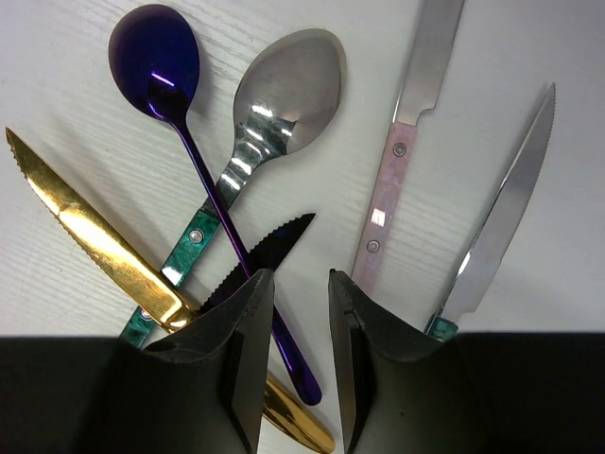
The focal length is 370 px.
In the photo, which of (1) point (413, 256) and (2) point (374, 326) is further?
(1) point (413, 256)

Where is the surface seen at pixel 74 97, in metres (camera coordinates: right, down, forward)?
(-0.104, -0.059, 0.171)

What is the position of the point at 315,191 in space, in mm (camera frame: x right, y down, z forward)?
(8, -16, 178)

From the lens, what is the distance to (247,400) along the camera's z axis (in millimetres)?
83

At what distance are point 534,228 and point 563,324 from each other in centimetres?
5.4

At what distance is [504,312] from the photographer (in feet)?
0.615

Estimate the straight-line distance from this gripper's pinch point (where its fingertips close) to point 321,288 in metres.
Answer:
0.040

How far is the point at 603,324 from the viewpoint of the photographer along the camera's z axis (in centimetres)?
18.8

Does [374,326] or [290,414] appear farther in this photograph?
[290,414]

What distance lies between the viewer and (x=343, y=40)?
0.544ft

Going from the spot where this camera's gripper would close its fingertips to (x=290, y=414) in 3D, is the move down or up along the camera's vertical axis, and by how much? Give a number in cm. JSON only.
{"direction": "down", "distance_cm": 7.8}

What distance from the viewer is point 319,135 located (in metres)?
0.173

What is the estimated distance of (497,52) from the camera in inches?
6.55

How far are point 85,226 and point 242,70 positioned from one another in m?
0.103

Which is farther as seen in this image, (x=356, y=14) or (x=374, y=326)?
(x=356, y=14)

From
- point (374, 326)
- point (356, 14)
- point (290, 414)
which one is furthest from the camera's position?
point (290, 414)

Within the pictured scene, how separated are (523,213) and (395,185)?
0.214 feet

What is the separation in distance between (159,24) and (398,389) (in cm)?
16.1

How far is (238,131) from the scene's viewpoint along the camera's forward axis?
0.543ft

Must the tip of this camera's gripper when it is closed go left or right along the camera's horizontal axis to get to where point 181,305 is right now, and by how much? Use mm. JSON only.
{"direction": "left", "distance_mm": 56}

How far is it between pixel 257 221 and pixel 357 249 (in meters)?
0.051

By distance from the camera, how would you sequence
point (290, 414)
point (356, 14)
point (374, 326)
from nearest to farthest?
point (374, 326) < point (356, 14) < point (290, 414)

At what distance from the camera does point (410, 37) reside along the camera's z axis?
0.544 feet

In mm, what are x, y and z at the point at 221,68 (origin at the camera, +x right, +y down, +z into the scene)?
(-35, -71, 168)

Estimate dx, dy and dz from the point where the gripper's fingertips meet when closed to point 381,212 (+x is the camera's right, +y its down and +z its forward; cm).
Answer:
(3.8, -2.7, 2.4)

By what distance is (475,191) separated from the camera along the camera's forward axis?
0.581 ft

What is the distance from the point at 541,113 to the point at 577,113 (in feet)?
0.057
